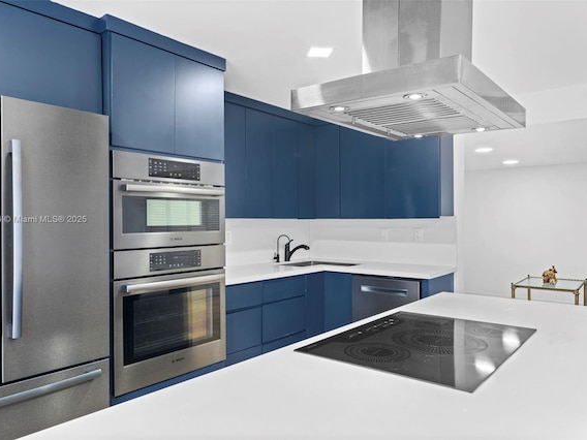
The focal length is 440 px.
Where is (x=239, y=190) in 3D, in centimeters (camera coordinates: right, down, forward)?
(-45, -25, 367)

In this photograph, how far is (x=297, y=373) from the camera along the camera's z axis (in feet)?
3.87

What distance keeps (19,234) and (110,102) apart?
0.86m

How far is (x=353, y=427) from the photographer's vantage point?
87 cm

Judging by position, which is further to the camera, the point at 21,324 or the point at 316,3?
the point at 316,3

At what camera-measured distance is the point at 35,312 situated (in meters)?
1.82

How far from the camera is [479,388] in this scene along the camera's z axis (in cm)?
107

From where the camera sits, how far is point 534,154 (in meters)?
6.02

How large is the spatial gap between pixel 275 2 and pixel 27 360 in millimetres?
1950

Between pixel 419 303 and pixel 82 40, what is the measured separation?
7.01ft

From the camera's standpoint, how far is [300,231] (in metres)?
4.68

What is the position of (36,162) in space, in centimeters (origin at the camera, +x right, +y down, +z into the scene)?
(-107, -24, 183)

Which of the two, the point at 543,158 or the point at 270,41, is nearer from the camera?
the point at 270,41

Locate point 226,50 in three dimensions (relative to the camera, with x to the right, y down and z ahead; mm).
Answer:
(-416, -1061, 2752)

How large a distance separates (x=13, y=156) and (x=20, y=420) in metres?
1.08

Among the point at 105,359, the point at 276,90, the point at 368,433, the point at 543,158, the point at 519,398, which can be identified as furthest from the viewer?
the point at 543,158

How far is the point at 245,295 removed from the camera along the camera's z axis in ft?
10.4

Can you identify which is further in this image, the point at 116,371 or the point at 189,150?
the point at 189,150

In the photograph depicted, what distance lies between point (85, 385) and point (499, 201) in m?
7.02

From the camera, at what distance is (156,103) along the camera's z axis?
2.48m

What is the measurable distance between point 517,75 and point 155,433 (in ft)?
11.1

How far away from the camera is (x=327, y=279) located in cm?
389

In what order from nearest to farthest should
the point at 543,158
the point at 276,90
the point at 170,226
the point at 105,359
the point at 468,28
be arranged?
the point at 468,28 < the point at 105,359 < the point at 170,226 < the point at 276,90 < the point at 543,158
